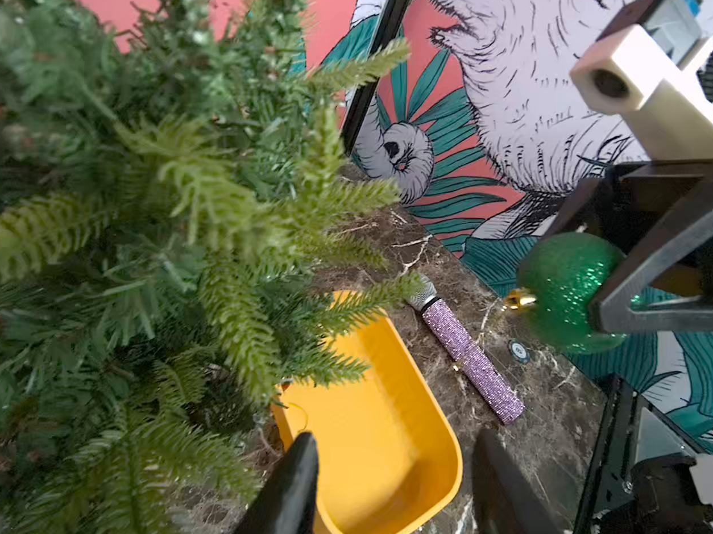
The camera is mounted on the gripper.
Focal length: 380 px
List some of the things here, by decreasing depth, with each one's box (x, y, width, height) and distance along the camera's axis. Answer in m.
pink glittery tube: [420, 298, 104, 126]; 0.585 m
small round metal object: [592, 69, 37, 30]; 0.185 m

